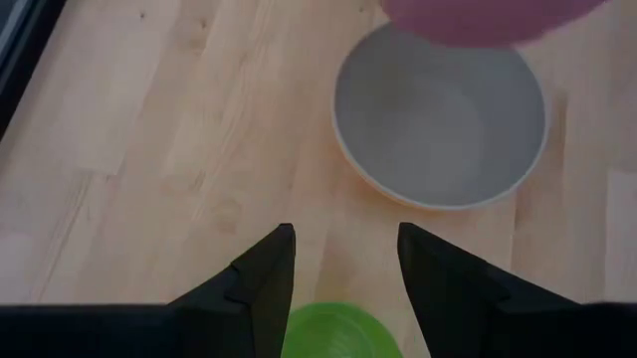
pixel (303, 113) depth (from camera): 33.4 centimeters
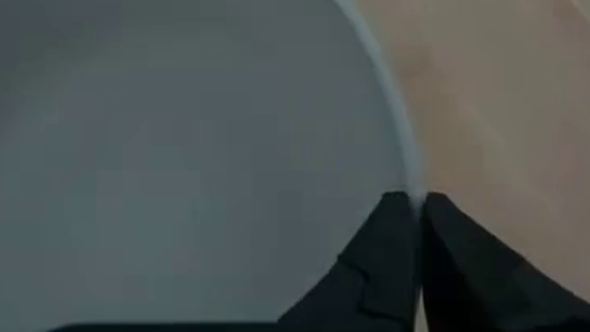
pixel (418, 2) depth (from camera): 17.2 centimeters
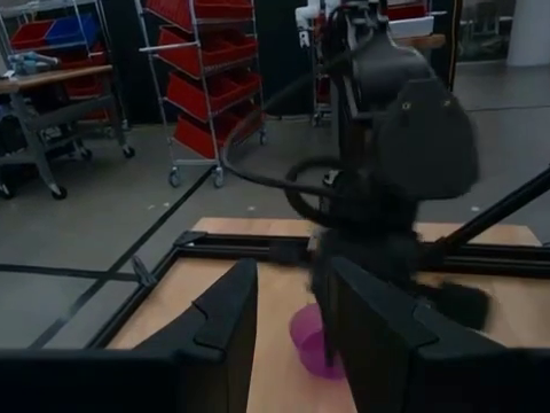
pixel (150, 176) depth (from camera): 349.0 centimeters
